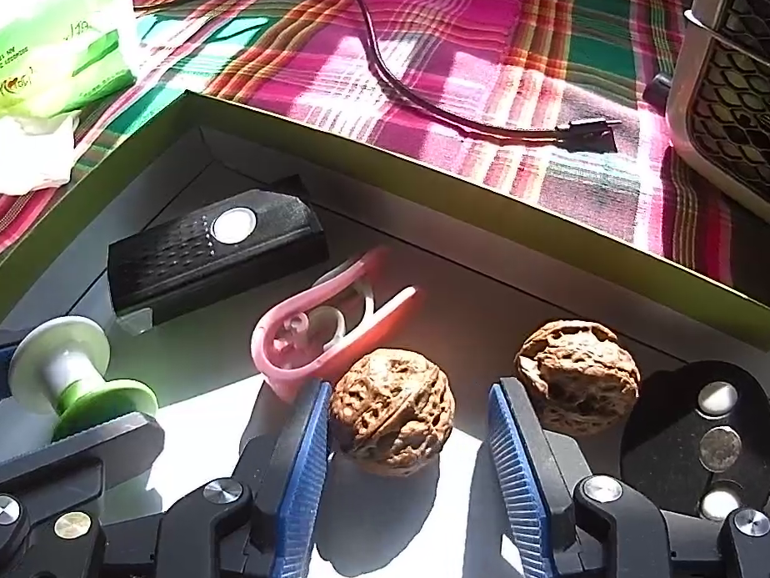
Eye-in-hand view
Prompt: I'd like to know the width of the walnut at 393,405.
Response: 2.7cm.

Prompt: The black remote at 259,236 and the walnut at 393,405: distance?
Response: 6.1cm.

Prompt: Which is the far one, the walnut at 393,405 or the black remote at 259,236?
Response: The black remote.

